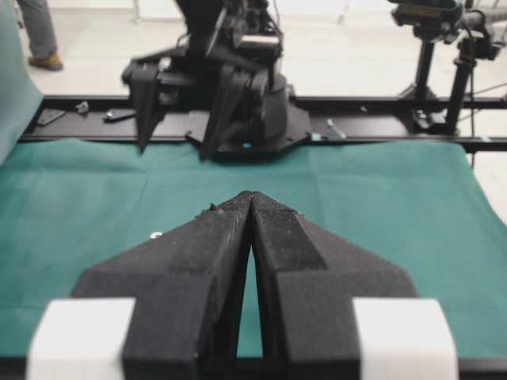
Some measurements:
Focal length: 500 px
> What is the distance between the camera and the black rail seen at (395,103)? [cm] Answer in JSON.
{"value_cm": 80.3}
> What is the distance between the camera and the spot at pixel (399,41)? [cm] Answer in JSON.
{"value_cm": 318.5}
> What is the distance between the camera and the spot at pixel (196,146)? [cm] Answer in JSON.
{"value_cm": 67.2}
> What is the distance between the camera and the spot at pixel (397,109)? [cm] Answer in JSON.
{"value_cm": 80.2}
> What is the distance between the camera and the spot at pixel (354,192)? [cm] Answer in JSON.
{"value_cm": 59.9}
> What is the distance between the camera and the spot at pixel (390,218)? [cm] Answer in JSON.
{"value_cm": 56.0}
